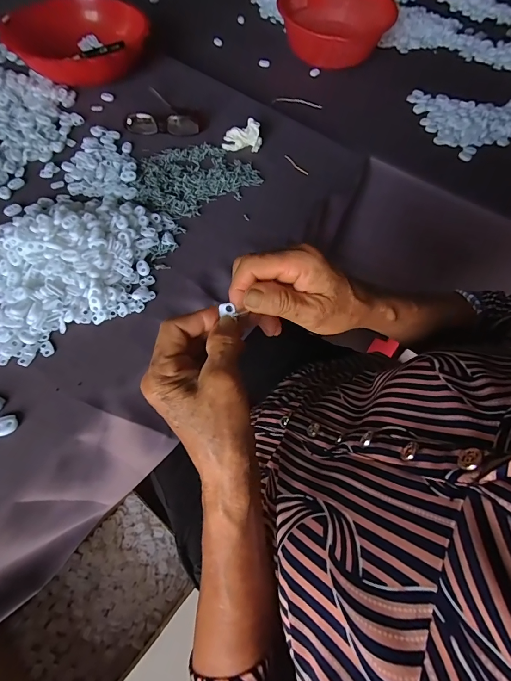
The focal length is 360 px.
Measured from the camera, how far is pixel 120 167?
53.5 centimetres

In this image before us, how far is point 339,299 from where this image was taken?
0.840 ft

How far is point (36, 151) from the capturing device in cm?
54.5

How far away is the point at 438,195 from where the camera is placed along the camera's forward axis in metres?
0.584

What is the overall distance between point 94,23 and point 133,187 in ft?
1.417

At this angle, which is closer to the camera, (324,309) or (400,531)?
(400,531)

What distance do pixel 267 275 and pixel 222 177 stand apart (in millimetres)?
353

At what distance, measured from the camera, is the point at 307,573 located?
0.196m

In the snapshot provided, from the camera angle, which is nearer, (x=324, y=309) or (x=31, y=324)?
(x=324, y=309)

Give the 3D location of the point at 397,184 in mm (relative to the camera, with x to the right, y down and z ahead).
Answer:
(244, -267, 599)

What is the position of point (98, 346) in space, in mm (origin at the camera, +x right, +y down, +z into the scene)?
(-178, 6, 411)

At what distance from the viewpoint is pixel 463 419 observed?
19.7cm

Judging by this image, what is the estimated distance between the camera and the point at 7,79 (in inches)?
24.10

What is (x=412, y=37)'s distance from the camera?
811 millimetres

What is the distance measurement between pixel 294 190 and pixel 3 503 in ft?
1.735

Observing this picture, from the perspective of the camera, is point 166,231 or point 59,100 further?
point 59,100

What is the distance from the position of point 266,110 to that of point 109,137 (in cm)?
28.0

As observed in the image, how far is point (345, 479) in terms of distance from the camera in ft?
0.733

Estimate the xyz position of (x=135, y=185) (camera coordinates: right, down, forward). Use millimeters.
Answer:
(-174, -227, 515)

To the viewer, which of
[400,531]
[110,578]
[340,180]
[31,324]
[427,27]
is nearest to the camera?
[400,531]

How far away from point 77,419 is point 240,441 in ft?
0.781

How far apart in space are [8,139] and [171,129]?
252 millimetres

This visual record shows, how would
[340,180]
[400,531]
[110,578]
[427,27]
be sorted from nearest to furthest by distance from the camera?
[400,531] → [340,180] → [110,578] → [427,27]
